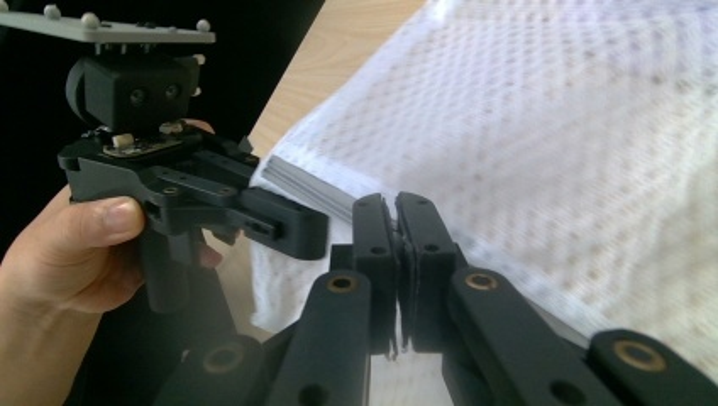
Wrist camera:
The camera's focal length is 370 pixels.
Which is farther out, point (217, 219) or point (161, 110)? -> point (161, 110)
If you stretched a string from point (542, 164) straight to point (161, 110), how long would it be? I need it in cm. -> 16.6
Is the distance from the camera to point (320, 303) smaller than the distance from the camera to point (542, 164)? -> yes
Based on this photo, what's the distance between point (178, 241) and point (320, 303)? I need it in cm. -> 10.4
Which is the more distant of point (24, 263) and point (585, 136)? -> point (24, 263)
What's the camera's distance to point (178, 241)? I need it in cm. -> 14.4
Please estimate how far point (24, 263) lies from point (217, 219). I need it in cm. -> 10.5
